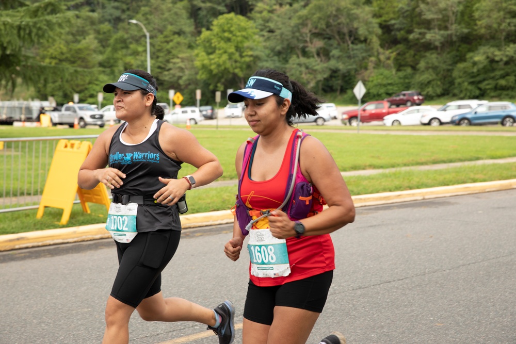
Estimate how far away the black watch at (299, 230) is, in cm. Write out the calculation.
Edges: (296, 220), (299, 237)
True span ≈ 7.5 cm
Span in pixels = √((299 − 296)² + (237 − 220)²) = 17 px
Focal length ≈ 590 px
Depth = focal length × true span / span in pixels = 590 × 7.5 / 17 = 260.3 cm
